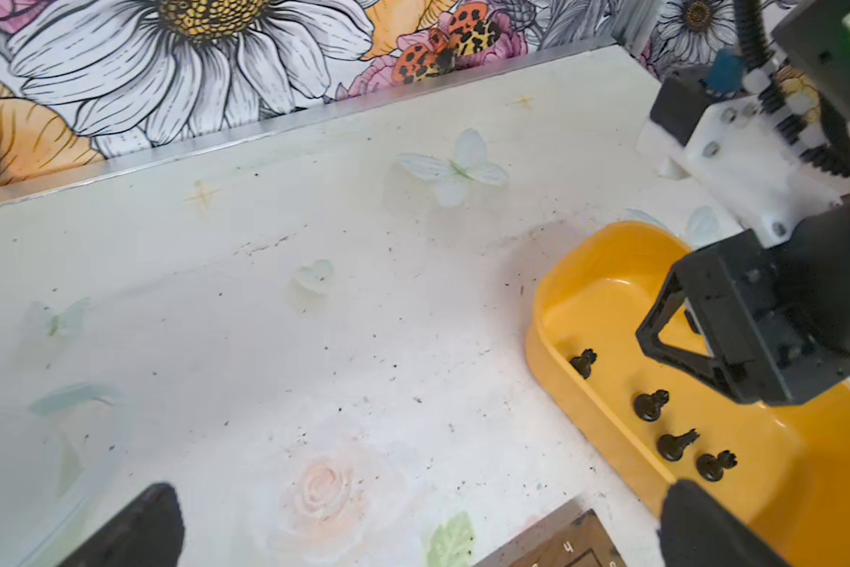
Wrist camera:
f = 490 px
**If the camera pans steadily, which direction, left or right, keeps the yellow tray near (815, 488) in view the longest?
Options: right | left**
right

**Suppose the yellow tray near (815, 488) moved straight down the image without any sideways drift. Would it end up in the left half of the frame?
Options: yes | no**
no

